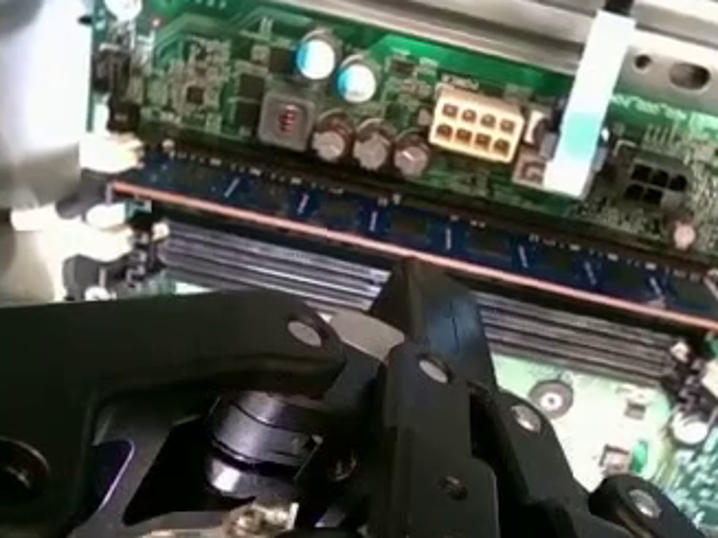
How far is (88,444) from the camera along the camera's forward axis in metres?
0.076

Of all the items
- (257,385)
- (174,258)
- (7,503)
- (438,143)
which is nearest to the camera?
(7,503)

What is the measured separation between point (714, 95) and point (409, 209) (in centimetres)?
7.5

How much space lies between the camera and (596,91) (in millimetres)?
175

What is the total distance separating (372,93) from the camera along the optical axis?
18.6cm

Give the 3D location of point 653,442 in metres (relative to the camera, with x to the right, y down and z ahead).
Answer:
(0.079, 0.046, 0.227)

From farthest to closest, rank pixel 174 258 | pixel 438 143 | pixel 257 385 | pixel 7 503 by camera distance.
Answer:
pixel 174 258 → pixel 438 143 → pixel 257 385 → pixel 7 503

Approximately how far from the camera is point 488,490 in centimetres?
9.2

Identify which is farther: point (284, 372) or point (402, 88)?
point (402, 88)

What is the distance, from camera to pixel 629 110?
192mm

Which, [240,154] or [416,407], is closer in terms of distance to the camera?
[416,407]

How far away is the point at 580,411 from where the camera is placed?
0.224 m

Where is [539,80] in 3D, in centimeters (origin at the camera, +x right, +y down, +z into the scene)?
(3.9, -4.1, 19.1)

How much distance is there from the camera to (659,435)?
0.226 m

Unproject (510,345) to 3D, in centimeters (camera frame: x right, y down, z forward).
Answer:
(3.7, 1.9, 21.2)

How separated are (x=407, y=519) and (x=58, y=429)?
0.107 feet

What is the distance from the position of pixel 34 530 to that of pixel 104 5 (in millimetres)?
151

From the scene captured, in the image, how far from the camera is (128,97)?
0.652 ft

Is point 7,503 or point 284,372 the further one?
point 284,372

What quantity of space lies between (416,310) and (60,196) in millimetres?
117

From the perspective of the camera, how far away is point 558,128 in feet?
0.593

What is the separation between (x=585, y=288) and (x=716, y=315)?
29mm

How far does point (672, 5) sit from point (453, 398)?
128 mm
